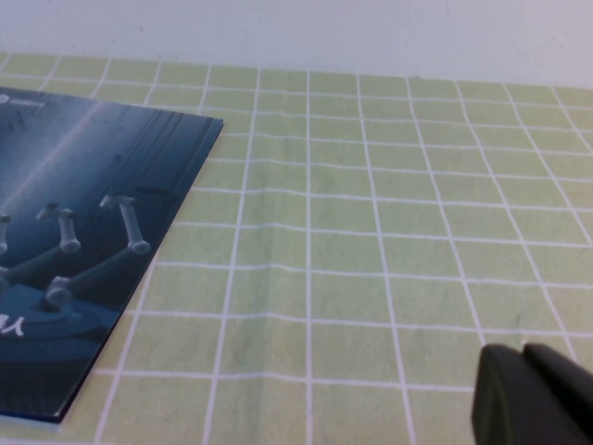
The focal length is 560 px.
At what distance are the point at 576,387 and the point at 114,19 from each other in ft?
1.807

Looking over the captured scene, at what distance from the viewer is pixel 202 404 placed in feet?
0.896

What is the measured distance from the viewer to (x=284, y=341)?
1.004ft

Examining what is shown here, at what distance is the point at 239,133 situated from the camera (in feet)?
1.551

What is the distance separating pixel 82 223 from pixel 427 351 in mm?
228

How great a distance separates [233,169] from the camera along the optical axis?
43.1 centimetres

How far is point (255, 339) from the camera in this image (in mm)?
305

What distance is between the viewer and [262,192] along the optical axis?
41.0 centimetres

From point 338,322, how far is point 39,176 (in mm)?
238

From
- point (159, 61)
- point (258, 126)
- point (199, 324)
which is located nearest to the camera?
point (199, 324)

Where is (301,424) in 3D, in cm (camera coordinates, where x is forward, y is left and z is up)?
(26.9, -0.3, -9.0)

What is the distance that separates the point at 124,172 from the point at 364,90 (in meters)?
0.256

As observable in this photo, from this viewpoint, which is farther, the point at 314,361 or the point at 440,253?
the point at 440,253

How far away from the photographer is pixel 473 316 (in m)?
0.331

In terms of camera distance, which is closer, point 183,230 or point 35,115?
point 183,230

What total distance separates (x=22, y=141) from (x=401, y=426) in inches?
13.57

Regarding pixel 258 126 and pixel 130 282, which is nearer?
pixel 130 282

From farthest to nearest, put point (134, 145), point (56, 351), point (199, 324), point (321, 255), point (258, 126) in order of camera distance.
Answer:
point (258, 126) → point (134, 145) → point (321, 255) → point (199, 324) → point (56, 351)

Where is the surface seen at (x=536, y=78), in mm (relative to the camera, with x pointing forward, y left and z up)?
(583, -248, 161)

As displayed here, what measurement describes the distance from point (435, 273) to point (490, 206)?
0.306 ft

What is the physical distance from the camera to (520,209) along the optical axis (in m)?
0.418

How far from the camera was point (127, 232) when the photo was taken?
1.188 feet

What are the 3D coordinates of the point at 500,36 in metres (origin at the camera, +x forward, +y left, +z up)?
(0.553, -0.200, 0.193)
